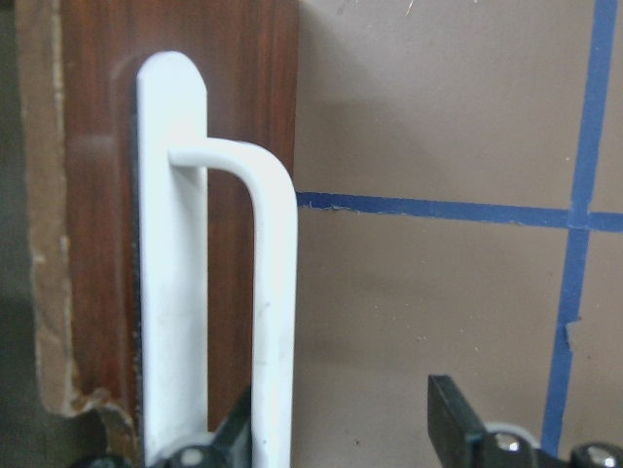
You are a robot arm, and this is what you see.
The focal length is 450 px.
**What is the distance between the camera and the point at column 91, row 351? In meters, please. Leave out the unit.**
0.109

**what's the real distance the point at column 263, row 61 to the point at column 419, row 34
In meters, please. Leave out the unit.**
0.097

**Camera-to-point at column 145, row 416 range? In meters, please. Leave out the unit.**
0.124

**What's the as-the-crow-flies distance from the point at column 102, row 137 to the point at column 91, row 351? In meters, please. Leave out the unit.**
0.052

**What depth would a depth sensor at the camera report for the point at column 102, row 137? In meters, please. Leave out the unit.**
0.107

